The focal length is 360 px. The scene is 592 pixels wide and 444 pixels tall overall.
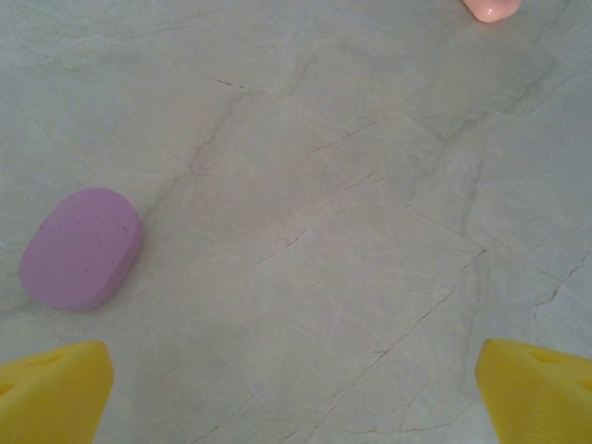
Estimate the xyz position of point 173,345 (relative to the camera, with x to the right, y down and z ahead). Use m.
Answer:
(-0.059, 0.062, 0.183)

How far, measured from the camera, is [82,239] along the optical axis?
6.57 inches

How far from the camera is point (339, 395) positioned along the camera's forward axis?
0.189 m

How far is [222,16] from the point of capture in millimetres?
256

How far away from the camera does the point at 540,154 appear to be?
270 millimetres

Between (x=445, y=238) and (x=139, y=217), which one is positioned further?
(x=445, y=238)

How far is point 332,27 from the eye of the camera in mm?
271

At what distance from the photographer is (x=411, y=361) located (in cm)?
20.2

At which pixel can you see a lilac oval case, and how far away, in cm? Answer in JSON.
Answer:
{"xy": [80, 246], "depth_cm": 16.6}

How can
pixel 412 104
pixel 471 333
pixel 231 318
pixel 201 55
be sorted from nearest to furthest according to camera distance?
1. pixel 231 318
2. pixel 471 333
3. pixel 201 55
4. pixel 412 104

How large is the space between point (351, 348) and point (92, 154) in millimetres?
181

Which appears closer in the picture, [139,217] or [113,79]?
[139,217]

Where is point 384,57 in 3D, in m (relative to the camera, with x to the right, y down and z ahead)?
(0.070, -0.124, 0.272)

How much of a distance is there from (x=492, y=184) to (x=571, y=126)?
10.2 centimetres

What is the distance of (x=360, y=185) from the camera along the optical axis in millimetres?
232

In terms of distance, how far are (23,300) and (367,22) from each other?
11.46 inches

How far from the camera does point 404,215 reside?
231mm

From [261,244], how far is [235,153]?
0.060 metres
